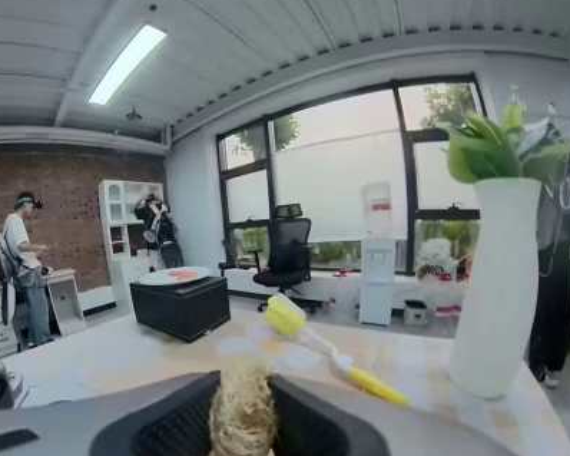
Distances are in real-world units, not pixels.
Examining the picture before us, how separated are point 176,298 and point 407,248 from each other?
8.386 ft

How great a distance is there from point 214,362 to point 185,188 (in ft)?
12.008

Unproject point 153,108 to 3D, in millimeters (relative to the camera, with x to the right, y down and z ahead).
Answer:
(-1820, -1836, 2666)

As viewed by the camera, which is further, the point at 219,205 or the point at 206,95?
the point at 219,205

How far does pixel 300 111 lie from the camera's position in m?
2.864

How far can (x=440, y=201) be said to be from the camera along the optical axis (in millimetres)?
2187

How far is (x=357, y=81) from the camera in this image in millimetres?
2353

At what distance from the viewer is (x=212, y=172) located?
3.297 metres

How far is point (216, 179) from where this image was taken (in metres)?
3.365

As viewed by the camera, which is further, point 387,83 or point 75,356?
point 387,83

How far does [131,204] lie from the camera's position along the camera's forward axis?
109.66 inches

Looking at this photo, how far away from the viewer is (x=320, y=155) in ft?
9.196

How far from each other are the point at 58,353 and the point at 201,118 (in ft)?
11.574

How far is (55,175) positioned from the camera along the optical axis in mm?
1958

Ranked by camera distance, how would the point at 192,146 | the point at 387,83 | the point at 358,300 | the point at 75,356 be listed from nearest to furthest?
1. the point at 75,356
2. the point at 358,300
3. the point at 387,83
4. the point at 192,146

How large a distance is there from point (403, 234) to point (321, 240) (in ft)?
3.253

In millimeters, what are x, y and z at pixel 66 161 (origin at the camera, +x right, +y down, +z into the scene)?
(-2977, -1104, 2105)

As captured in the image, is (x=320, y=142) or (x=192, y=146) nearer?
(x=320, y=142)

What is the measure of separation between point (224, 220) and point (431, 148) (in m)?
2.977

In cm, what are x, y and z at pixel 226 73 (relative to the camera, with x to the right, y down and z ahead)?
(-64.0, -193.6, 239.2)

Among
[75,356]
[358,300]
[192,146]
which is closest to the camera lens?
[75,356]

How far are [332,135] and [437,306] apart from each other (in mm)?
2236

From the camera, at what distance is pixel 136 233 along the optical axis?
2.865 metres
